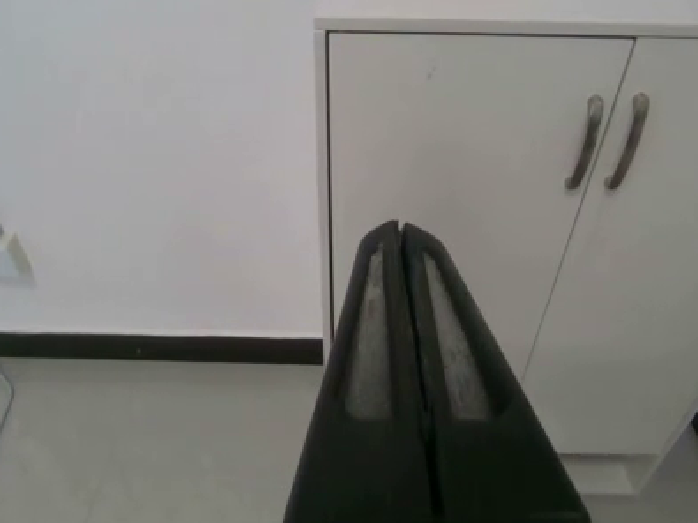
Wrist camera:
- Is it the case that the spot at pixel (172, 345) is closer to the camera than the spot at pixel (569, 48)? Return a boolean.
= false
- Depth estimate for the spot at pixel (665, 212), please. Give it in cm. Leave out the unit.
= 62.0
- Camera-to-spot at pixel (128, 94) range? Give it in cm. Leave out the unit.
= 85.9
